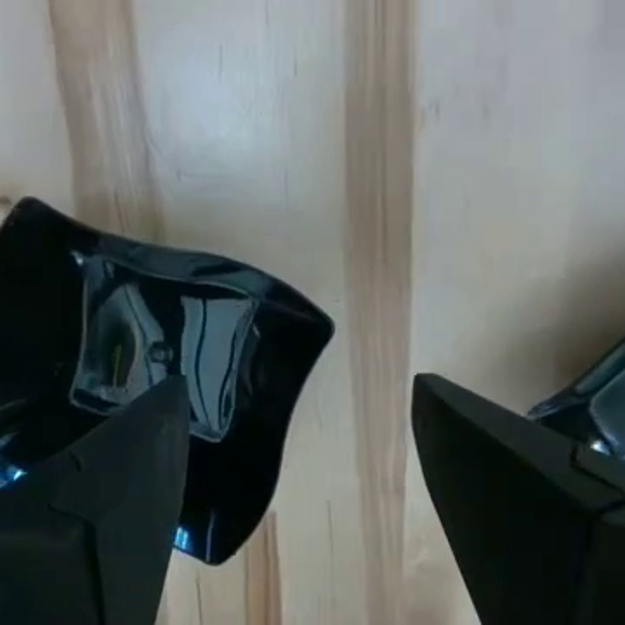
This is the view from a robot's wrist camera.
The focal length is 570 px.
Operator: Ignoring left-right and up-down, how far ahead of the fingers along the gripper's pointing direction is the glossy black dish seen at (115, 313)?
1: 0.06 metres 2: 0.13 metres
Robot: 1: 0.06 metres
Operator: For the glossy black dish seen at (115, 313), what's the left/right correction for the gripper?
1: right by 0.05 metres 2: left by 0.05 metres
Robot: 2: left by 0.05 metres
